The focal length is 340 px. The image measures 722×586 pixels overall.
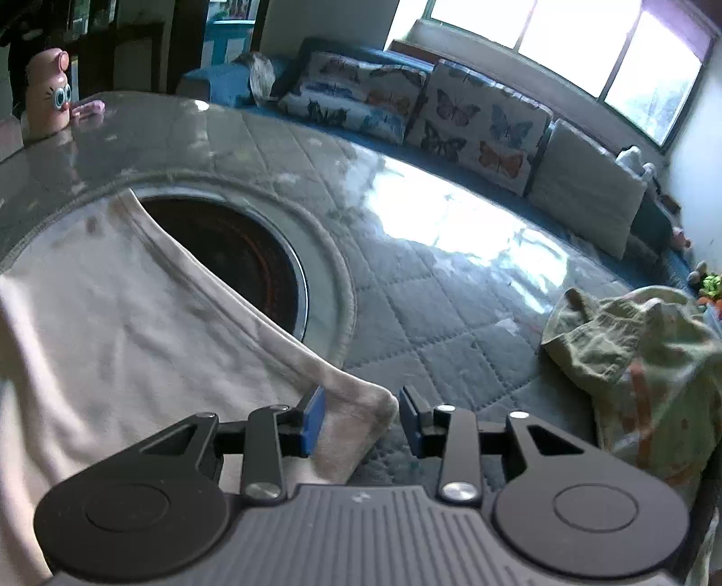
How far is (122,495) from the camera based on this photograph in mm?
45

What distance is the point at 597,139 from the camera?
1.64m

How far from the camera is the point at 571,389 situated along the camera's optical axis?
0.23 meters

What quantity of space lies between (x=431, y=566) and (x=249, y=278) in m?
0.22

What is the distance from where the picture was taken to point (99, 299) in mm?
178

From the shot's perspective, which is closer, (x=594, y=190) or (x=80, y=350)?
(x=80, y=350)

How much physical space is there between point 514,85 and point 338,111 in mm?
1356

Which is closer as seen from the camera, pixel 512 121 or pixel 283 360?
pixel 283 360

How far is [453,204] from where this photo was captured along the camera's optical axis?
373mm

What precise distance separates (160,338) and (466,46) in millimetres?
2479

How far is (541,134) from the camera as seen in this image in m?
1.25

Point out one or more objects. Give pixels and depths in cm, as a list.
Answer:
- tabletop [451, 216]: 35.3 cm
- cream garment [113, 338]: 16.5 cm

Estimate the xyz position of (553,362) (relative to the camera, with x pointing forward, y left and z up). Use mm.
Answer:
(246, -161, -43)

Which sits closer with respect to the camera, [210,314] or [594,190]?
[210,314]

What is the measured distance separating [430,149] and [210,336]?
1.53m

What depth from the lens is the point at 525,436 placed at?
0.239 feet

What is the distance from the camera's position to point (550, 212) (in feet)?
4.54

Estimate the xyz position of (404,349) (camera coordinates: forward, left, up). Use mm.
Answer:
(219, -29, -25)
